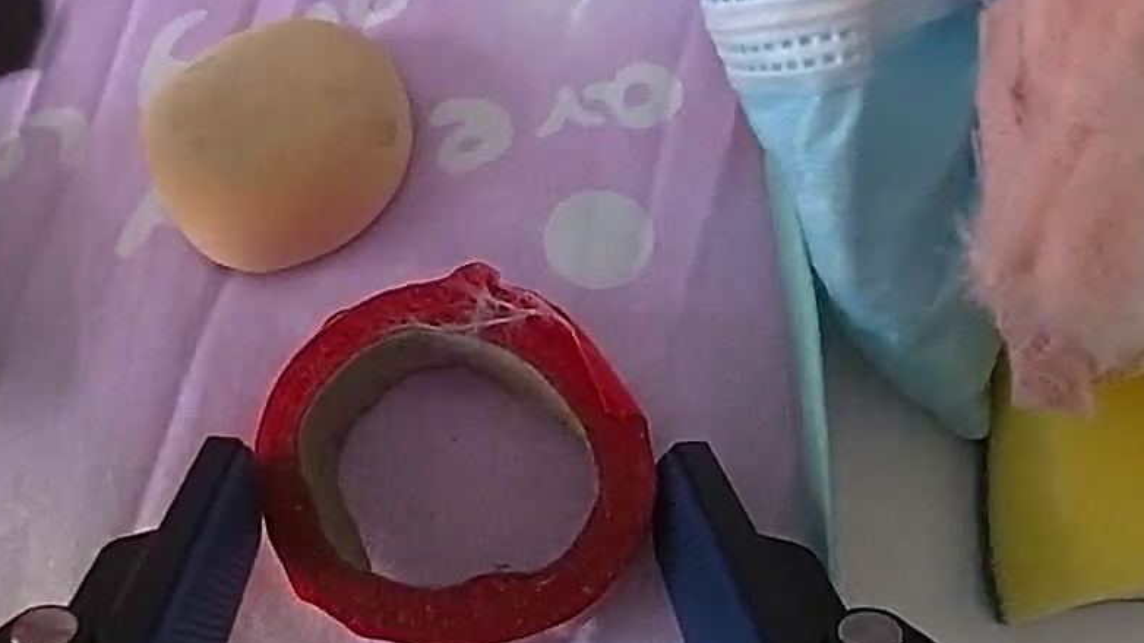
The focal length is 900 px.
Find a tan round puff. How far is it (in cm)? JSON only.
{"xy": [278, 142], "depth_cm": 15.5}
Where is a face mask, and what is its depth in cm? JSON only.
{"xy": [812, 40], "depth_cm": 9.8}
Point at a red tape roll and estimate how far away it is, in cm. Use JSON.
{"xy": [454, 478], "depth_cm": 13.8}
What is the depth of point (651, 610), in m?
0.124
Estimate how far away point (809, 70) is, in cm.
10.0
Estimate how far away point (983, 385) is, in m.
0.111
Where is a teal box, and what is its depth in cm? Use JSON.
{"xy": [814, 385], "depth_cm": 10.7}
